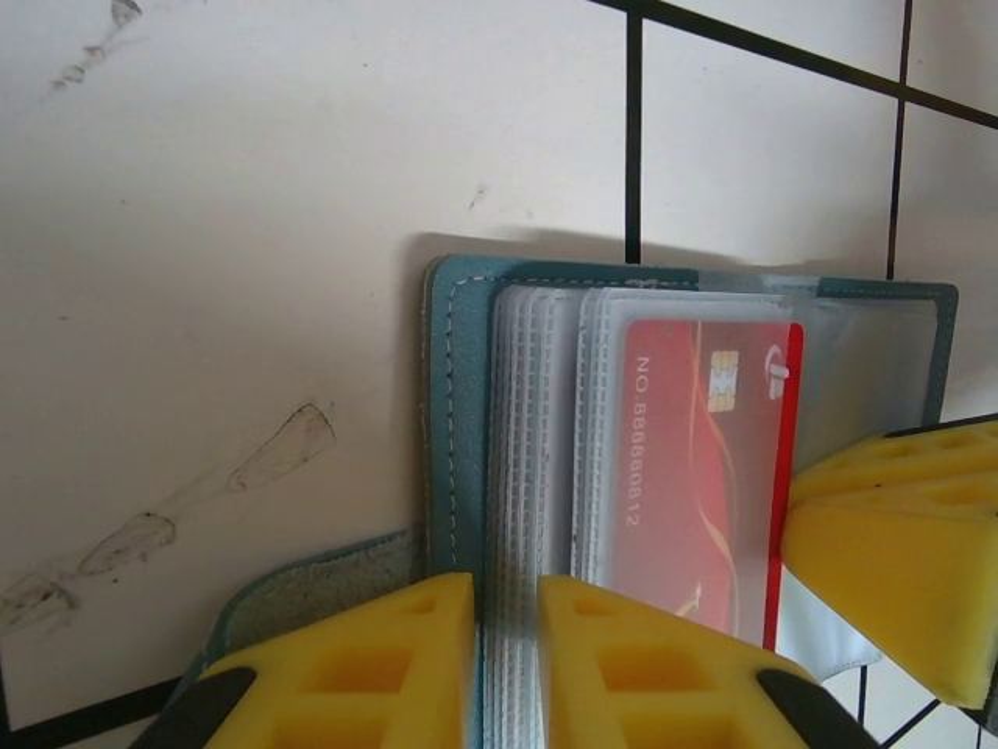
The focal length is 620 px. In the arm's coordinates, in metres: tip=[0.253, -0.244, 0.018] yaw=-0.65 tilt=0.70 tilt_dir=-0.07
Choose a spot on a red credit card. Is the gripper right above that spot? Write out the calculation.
Red credit card: at (702, 470)
Going straight down, the gripper lands at: (505, 602)
Error right in the picture ≈ 0.037 m
Error up in the picture ≈ 0.017 m
Picture right, in the arm's axes = (cos(yaw), sin(yaw)) = (cos(-0.65), sin(-0.65)) = (0.796, -0.605)
Picture up, in the arm's axes = (-sin(yaw), cos(yaw)) = (0.605, 0.796)
Move = error right × picture right + error up × picture up = 0.037 × (0.796, -0.605) + 0.017 × (0.605, 0.796) = (0.040, -0.009) m
New position = tip + move = (0.253, -0.244) + (0.040, -0.009) = (0.293, -0.253) m
Distance to move = √(0.040² + (-0.009)²) = 0.041 m
Lined up (within 0.02 m)? 0.041 ≥ 0.02, so no
